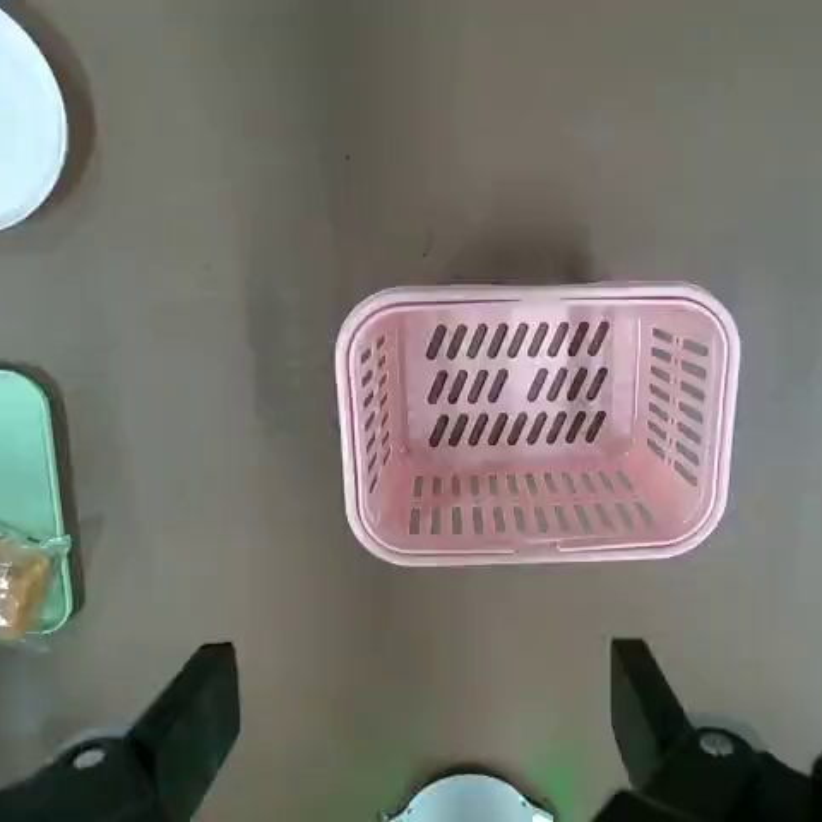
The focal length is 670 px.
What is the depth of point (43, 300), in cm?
58.0
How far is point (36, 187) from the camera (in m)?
0.55
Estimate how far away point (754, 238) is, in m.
0.57
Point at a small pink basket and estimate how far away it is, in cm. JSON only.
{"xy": [523, 423], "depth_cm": 61.7}
